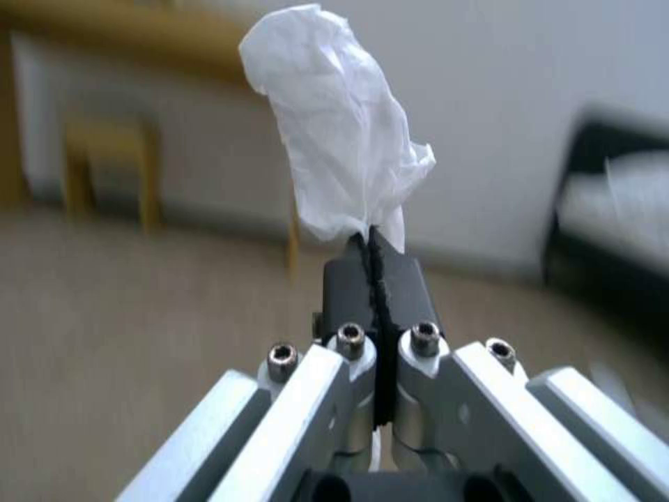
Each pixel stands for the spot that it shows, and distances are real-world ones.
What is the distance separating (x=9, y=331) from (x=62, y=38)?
1.107m

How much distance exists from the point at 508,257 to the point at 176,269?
1.889 m

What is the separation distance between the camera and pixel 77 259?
1.354 meters

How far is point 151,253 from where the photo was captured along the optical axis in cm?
153.0

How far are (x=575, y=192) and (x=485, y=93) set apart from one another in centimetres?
69.3

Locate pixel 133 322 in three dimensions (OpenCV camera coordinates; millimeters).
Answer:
(-647, 172, 1081)

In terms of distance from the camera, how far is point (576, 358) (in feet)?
4.676

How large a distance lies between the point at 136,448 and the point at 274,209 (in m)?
1.316

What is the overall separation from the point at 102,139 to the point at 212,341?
101.0 cm

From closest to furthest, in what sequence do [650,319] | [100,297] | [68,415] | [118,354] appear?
[68,415] < [118,354] < [100,297] < [650,319]

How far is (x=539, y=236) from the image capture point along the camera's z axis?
2125 millimetres

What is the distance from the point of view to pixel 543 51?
1.901 meters

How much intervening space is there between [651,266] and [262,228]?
1.877m

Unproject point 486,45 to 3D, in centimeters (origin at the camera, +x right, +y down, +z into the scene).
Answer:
(82.6, -84.5, 186.3)

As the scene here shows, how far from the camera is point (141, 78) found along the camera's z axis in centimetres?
173.0

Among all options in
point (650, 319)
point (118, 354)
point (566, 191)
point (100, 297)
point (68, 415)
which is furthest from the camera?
point (566, 191)

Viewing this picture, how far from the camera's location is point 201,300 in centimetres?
127.0

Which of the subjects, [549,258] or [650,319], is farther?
[549,258]

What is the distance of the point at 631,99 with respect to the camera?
6.605 feet

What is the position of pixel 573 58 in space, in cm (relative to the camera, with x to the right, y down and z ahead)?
(135.5, -81.8, 192.9)

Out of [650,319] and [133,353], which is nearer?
[133,353]

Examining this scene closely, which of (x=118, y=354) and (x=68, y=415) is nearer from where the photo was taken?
(x=68, y=415)

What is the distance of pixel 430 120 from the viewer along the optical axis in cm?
191.6
